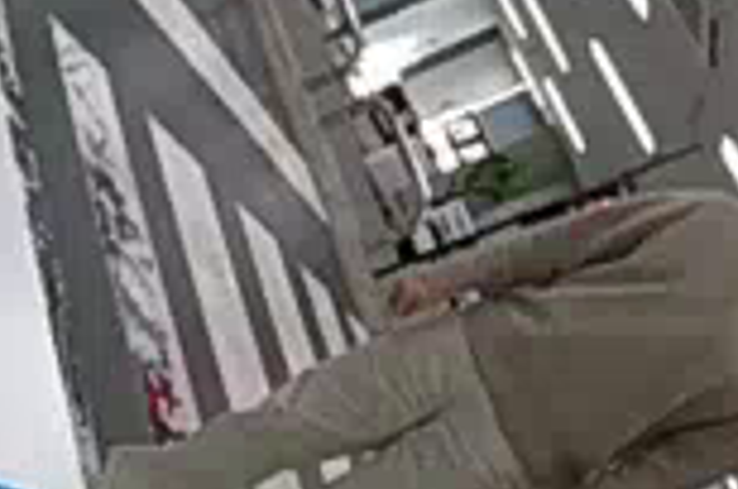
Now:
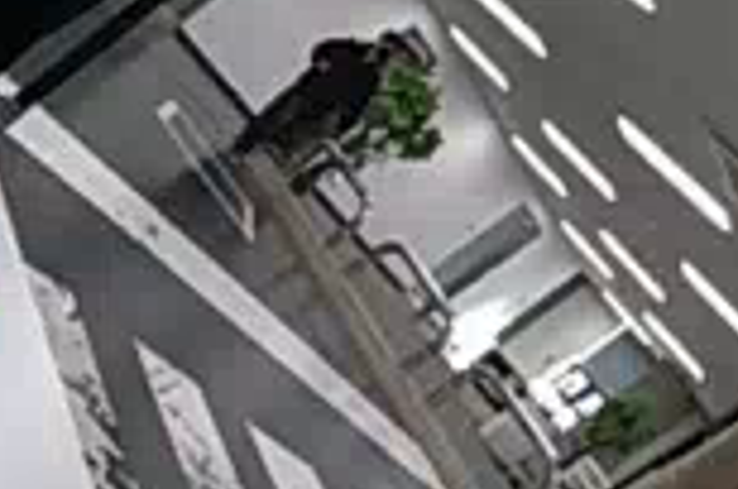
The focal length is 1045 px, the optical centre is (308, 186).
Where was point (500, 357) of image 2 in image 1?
[400, 92]
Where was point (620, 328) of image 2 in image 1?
[519, 87]
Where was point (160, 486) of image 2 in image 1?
[55, 160]
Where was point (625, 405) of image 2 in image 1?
[506, 160]
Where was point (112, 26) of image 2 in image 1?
out of view
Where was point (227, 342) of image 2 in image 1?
[139, 30]
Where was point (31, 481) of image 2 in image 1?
out of view
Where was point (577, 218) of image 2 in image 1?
out of view
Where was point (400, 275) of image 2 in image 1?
out of view
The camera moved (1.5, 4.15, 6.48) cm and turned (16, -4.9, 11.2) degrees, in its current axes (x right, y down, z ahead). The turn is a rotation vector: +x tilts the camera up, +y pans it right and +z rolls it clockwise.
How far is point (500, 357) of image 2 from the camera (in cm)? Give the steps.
Match in image 1: (400, 92)
Lens distortion: small
With the camera's turn undone = (400, 92) rotated by (-16, 4.9, -11.2) degrees = (501, 360)
Parallax in y = 360 - 357 = 3 px, too small to triangulate
Depth ~ 693.7 cm
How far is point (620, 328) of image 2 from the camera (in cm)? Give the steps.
Match in image 1: (519, 87)
Lens distortion: small
With the camera's turn undone = (519, 87) rotated by (-16, 4.9, -11.2) degrees = (621, 331)
Parallax in y = 331 - 328 = 3 px, too small to triangulate
Depth ~ 687.7 cm
